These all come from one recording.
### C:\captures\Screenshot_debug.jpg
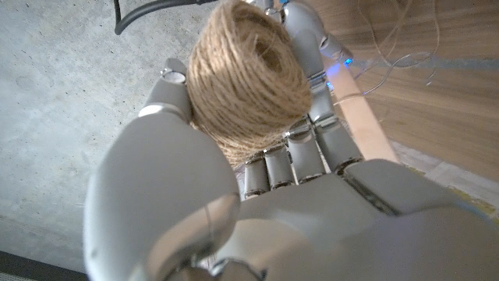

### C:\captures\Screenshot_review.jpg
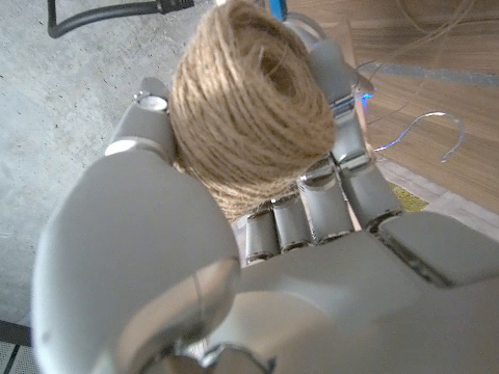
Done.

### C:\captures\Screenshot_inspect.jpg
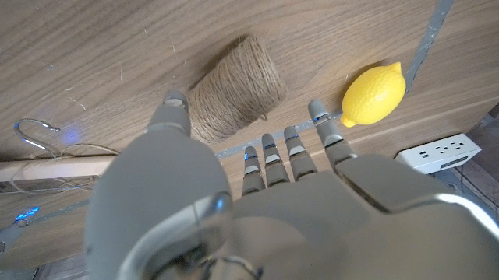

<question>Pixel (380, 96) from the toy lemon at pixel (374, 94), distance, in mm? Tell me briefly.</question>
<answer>The estimated distance from the toy lemon at pixel (374, 94) to pixel (380, 96) is 7mm.</answer>
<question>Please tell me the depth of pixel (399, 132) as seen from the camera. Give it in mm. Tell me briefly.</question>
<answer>The distance from the camera to pixel (399, 132) is 371mm.</answer>
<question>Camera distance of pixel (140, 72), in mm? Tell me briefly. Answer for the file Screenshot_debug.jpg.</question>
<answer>Looking through the camera, pixel (140, 72) is about 737mm away.</answer>
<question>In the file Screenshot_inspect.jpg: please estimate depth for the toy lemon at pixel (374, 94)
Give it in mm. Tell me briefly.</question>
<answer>The toy lemon at pixel (374, 94) appears at a camera distance of 217mm.</answer>
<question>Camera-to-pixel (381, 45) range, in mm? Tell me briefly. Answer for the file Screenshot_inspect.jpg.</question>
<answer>The distance from the camera to pixel (381, 45) is 220mm.</answer>
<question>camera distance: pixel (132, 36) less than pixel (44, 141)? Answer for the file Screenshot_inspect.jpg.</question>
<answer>Yes</answer>
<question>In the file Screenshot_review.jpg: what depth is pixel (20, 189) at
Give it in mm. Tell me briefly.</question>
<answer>The depth of pixel (20, 189) is 807mm.</answer>
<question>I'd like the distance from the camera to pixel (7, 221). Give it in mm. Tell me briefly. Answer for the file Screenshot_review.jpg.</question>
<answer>Seen from the camera, pixel (7, 221) lies at a depth of 837mm.</answer>
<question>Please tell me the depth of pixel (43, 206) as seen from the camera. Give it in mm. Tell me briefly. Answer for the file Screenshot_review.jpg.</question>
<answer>In camera coordinates, pixel (43, 206) has a depth of 859mm.</answer>
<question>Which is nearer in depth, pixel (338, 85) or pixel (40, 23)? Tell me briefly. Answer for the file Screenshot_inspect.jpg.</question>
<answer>Pixel (338, 85) and pixel (40, 23) differ in depth, and the closer of them is pixel (40, 23).</answer>
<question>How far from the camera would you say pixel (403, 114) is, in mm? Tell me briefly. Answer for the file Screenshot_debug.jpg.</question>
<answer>Seen from the camera, pixel (403, 114) lies at a depth of 432mm.</answer>
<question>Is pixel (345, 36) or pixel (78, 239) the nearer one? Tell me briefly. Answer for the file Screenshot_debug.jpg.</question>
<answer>In the comparison between pixel (345, 36) and pixel (78, 239), the closer to the camera is pixel (345, 36).</answer>
